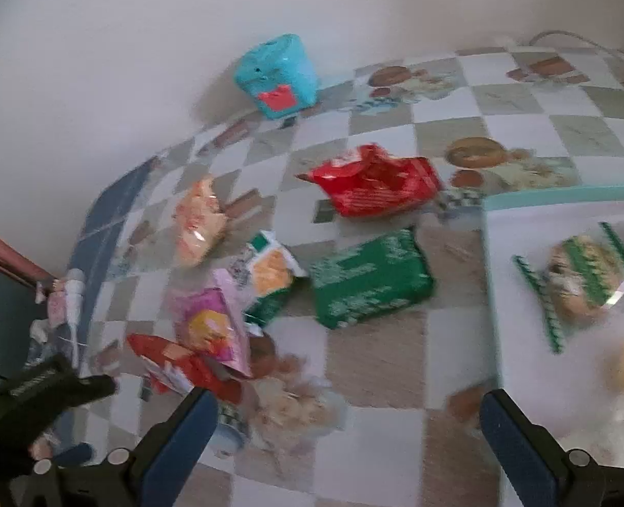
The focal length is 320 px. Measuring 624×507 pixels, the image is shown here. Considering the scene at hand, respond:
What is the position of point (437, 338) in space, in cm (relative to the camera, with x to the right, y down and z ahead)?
(7.5, 5.0, 17.4)

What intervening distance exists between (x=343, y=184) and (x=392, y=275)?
66 mm

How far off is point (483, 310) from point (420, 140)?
166mm

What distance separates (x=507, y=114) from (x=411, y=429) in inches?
11.03

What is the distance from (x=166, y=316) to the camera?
0.30 metres

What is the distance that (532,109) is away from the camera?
226mm

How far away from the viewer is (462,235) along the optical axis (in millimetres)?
200

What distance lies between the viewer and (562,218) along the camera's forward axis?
162 mm

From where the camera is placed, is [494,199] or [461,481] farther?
[494,199]

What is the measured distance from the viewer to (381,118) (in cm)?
30.0

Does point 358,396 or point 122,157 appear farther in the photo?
point 122,157

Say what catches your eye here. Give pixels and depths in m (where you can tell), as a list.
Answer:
- green packet (371, 279): 0.186 m
- green-striped pastry (582, 279): 0.127 m
- orange packet (199, 223): 0.282 m
- teal-rimmed tray (492, 326)
- teal box (279, 74): 0.322 m
- pink packet (210, 326): 0.190 m

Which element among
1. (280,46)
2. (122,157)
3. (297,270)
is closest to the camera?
(297,270)

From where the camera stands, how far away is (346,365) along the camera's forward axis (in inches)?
7.53

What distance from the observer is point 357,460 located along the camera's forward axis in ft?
0.51

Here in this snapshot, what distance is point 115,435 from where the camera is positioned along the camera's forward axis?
0.26 metres

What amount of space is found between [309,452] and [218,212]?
0.842ft

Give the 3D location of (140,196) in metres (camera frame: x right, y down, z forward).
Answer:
(-0.298, -0.107, 0.488)
